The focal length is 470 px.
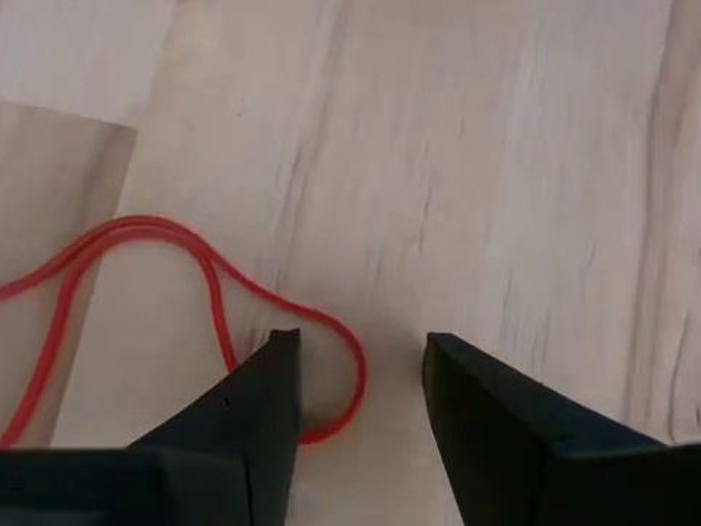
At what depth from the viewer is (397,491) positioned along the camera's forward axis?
0.272ft

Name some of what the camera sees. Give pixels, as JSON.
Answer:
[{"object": "red rubber band", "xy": [62, 316]}]

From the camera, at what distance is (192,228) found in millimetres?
84

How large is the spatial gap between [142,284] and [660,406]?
9.4 centimetres

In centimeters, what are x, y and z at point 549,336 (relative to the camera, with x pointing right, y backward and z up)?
(3.5, -8.4, -1.3)

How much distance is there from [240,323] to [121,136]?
0.134 ft

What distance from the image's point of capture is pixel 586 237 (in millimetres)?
87

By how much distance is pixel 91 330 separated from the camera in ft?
0.272

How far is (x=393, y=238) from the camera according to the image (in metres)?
0.085

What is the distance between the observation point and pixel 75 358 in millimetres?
83

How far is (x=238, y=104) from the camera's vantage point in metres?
0.086

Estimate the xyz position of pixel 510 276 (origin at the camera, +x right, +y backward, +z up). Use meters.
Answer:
(0.028, -0.085, -0.002)

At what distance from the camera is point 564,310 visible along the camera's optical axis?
0.085 m

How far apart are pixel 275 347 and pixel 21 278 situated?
50 millimetres

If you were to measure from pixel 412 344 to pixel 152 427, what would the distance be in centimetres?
4.8
